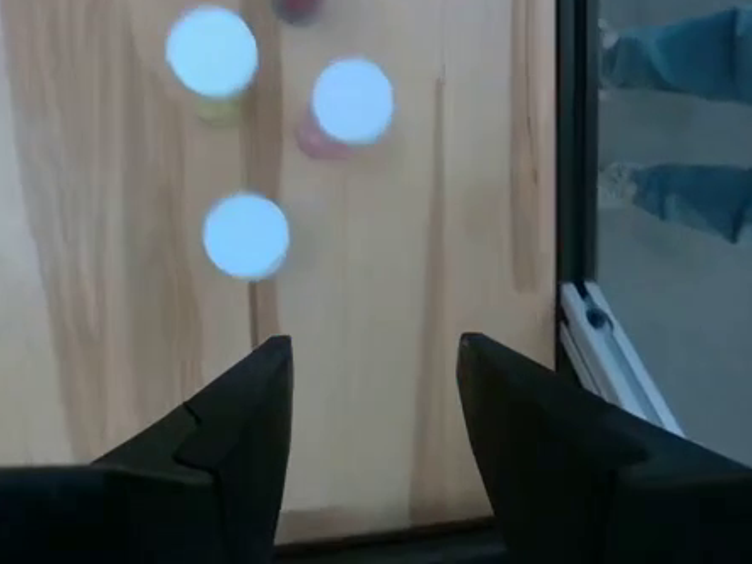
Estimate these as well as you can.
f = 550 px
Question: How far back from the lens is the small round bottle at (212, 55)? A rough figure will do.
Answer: 16 centimeters

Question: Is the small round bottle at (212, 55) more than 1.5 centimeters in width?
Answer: yep

